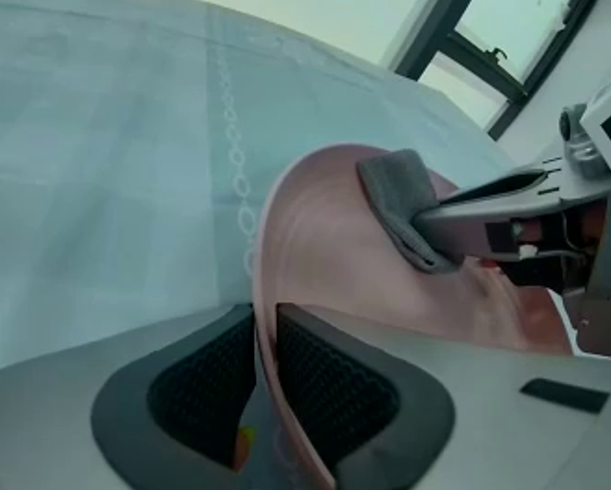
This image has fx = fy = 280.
Camera-to-surface at <78, 26> range?
7.0 inches.

What's the depth to the surface at <84, 279>?
3.9 inches.

What is the distance between the camera and the round pink plate @ <322, 236>?
6.5 inches.

